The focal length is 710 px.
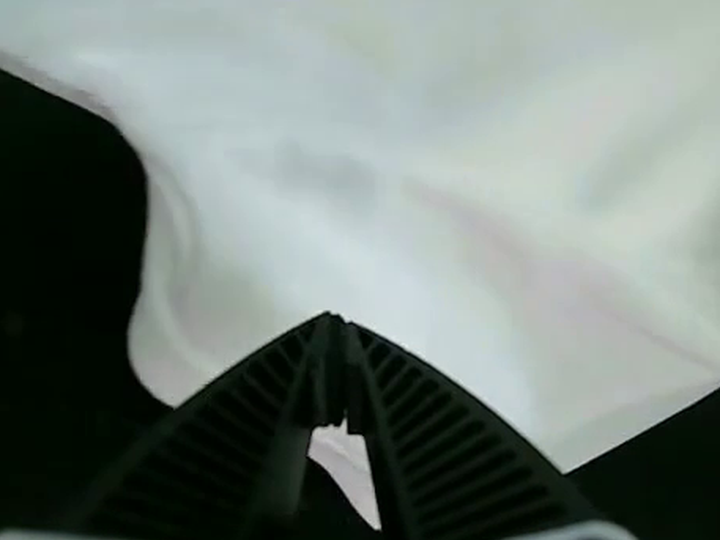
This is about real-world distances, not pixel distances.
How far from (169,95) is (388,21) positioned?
0.165ft

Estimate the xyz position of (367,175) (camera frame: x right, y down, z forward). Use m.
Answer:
(0.002, -0.021, 0.161)

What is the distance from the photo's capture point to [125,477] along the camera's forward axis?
0.092m

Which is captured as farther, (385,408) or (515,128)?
(515,128)

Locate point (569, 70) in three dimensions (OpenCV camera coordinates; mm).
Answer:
(45, -43, 151)

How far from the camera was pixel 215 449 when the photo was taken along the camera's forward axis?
3.84 inches

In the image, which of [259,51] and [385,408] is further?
[259,51]

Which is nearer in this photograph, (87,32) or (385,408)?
(385,408)

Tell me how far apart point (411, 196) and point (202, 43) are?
5.7cm

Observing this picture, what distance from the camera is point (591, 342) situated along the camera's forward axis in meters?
0.183

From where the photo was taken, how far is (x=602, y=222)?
164mm

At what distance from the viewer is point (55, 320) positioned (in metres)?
0.191

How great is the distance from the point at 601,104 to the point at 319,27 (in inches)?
2.48

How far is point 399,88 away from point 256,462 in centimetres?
9.1

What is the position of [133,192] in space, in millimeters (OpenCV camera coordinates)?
(-54, -18, 171)

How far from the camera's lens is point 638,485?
0.684 feet

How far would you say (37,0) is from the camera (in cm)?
14.8

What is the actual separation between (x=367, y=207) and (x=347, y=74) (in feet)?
0.098

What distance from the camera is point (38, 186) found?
0.172m

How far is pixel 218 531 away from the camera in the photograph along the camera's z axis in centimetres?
8.4

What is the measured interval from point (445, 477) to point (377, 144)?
0.086 meters
